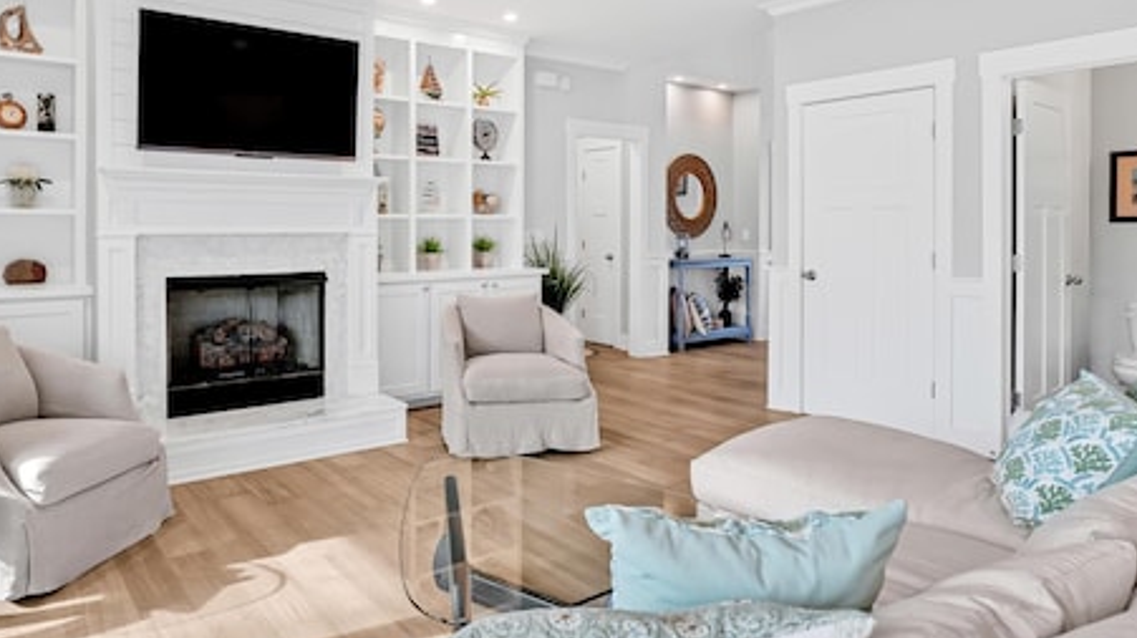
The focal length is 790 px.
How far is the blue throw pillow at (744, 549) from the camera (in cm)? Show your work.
Edge pixels: (586, 525), (906, 521)
Actual size ≈ 39.8 cm
Size in the image = √((906 - 586)² + (525 - 521)²) = 320 px
Depth = focal length × actual size / size in the image = 790 × 39.8 / 320 = 98.3 cm
